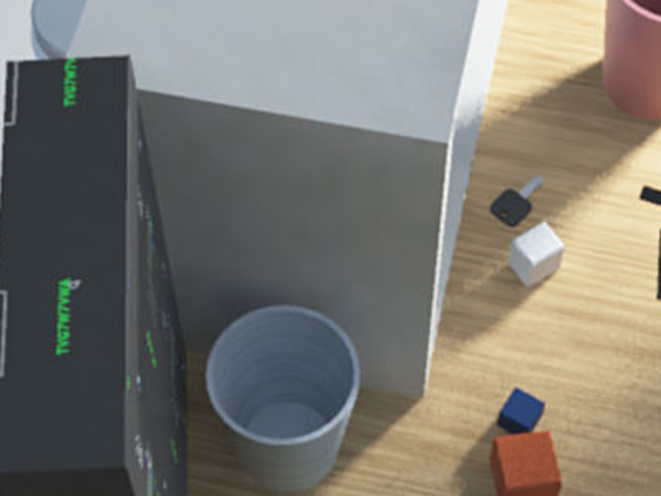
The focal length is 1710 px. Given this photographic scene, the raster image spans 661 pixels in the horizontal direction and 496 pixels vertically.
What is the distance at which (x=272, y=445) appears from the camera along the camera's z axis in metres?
0.862

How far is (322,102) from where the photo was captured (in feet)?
2.482

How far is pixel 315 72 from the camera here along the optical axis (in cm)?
76.5

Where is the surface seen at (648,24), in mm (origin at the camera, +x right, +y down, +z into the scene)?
(180, -127, 973)

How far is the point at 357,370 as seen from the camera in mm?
880

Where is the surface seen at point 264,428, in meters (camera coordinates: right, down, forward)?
(-0.037, 0.102, 0.963)

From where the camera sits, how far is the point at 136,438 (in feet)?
2.236

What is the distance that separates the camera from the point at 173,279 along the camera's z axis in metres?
0.917

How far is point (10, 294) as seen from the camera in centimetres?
67.7

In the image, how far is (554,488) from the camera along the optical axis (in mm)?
923

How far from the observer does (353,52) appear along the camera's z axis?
77.0 cm
